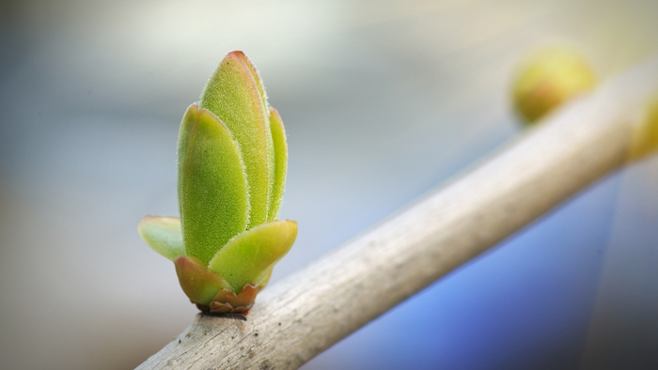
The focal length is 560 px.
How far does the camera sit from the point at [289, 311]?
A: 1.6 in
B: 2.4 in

A

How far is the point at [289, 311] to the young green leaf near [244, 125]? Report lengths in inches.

0.6 in

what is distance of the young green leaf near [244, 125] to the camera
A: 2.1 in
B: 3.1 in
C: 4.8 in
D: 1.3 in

D

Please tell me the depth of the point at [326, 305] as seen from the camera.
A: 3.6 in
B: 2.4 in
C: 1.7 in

C

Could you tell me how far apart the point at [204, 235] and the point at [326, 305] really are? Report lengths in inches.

0.5 in

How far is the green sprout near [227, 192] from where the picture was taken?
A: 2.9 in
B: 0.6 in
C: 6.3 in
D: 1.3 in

D

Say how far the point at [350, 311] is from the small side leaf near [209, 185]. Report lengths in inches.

0.7 in

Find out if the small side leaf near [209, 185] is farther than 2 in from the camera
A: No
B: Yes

A

